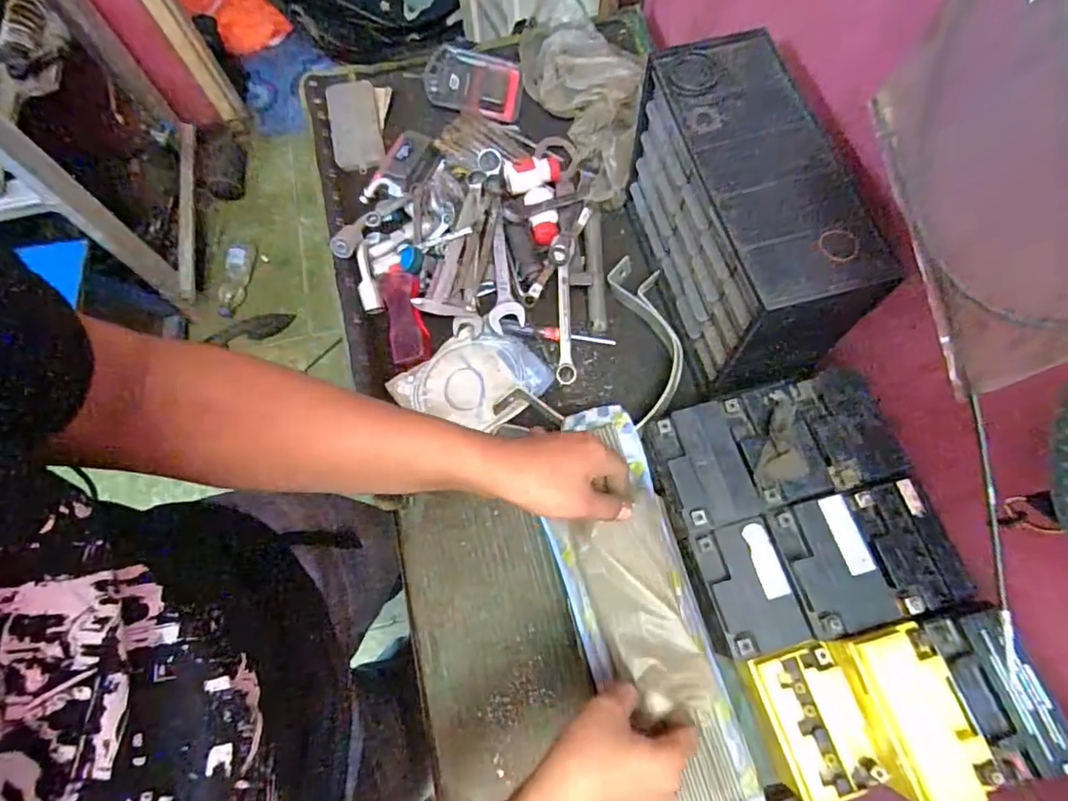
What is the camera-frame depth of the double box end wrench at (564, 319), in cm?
65.8
